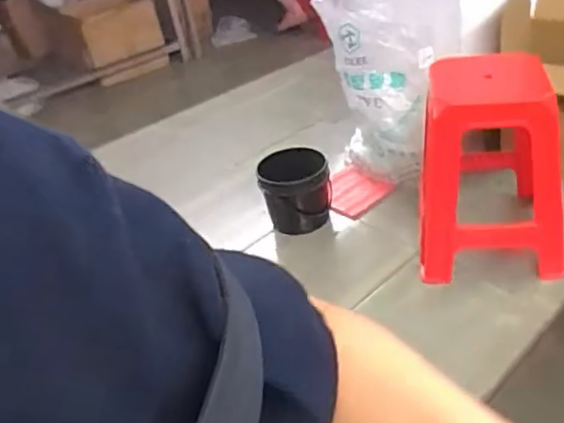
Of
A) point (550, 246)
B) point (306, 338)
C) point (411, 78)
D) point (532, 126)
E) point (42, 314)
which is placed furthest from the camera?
point (411, 78)

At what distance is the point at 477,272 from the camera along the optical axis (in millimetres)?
1465

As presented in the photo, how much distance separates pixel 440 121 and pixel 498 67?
0.196 m

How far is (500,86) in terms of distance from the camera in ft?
4.354

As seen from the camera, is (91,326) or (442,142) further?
(442,142)

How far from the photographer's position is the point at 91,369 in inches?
8.40

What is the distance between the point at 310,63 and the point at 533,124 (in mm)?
1431

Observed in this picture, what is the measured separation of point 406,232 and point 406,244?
3.2 centimetres

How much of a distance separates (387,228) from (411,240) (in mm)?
107

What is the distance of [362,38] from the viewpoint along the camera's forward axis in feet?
5.284

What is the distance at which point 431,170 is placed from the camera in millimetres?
1397

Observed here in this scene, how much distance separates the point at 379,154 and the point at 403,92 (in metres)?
0.238

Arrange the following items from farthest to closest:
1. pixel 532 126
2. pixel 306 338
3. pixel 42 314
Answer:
pixel 532 126 → pixel 306 338 → pixel 42 314

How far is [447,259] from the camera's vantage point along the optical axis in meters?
1.487

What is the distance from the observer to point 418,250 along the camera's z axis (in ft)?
5.032

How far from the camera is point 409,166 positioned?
1774mm

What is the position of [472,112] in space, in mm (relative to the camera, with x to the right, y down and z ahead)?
(404, -210, 1249)

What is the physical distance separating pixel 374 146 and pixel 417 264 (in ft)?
1.514

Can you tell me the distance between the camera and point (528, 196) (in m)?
1.634

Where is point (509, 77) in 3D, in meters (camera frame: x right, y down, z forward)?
(0.515, -0.304, 1.310)

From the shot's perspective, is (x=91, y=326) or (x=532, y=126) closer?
(x=91, y=326)

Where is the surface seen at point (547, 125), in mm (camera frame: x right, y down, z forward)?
(570, -183, 1239)

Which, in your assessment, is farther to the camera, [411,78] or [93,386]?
[411,78]
